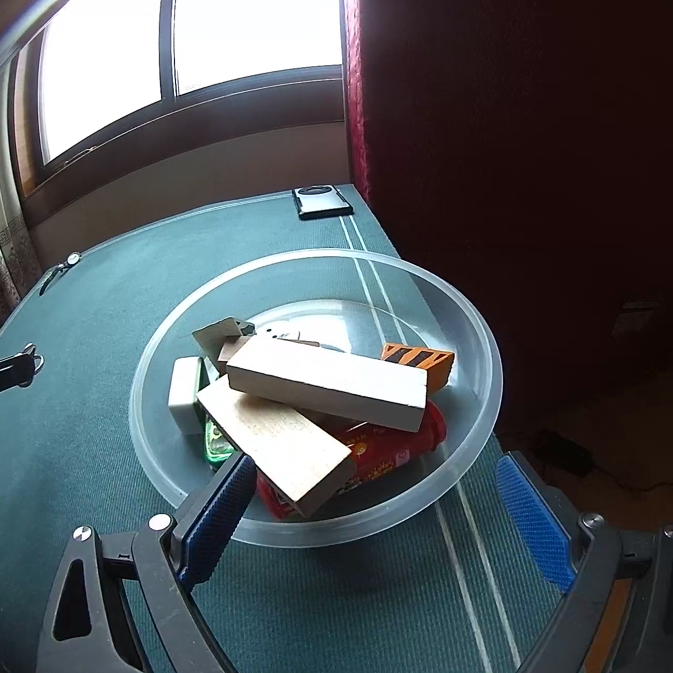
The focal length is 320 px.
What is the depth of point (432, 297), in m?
0.240
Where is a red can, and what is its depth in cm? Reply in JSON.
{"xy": [402, 450], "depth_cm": 14.3}
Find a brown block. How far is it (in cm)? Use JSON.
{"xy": [272, 439], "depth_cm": 12.4}
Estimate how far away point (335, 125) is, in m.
0.571
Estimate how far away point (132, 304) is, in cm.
27.2
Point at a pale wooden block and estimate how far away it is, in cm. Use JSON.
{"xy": [327, 382], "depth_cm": 13.2}
